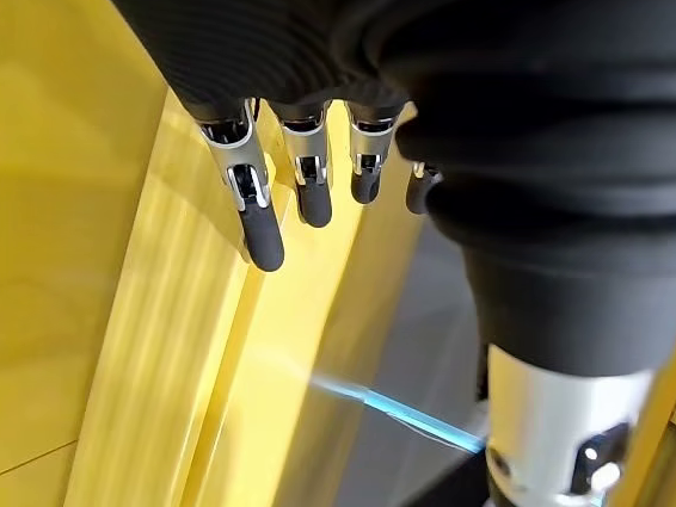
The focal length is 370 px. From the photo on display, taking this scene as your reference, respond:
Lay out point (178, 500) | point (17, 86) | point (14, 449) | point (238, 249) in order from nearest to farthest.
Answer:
point (238, 249), point (178, 500), point (17, 86), point (14, 449)

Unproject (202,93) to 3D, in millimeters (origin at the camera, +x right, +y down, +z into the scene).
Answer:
(-33, -39, 95)

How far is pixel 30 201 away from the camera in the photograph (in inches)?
11.07

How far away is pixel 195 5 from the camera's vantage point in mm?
69

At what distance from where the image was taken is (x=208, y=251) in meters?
0.159

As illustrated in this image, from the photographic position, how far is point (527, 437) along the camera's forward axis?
0.069 m

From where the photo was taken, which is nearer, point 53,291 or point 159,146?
point 159,146

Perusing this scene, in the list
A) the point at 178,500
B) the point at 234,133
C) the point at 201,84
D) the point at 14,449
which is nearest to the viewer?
the point at 201,84

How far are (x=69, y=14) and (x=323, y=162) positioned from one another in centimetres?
25.2

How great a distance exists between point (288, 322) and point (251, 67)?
15.0cm

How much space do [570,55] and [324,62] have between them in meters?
0.044

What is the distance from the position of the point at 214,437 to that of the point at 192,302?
0.070 m

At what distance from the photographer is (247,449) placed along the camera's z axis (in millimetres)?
215

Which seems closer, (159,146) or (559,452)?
(559,452)

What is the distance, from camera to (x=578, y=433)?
6.5cm

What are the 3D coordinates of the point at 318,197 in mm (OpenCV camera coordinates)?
(-9, -26, 174)

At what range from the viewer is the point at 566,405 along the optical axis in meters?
0.063

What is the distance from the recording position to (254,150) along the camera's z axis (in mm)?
122

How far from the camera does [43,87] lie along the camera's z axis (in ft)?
0.890

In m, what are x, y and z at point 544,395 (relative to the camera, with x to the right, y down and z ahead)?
(0.036, 0.025, 0.064)

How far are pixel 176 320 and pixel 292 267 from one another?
60 millimetres

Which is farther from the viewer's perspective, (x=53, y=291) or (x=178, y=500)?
(x=53, y=291)

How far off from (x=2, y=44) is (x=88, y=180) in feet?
0.341
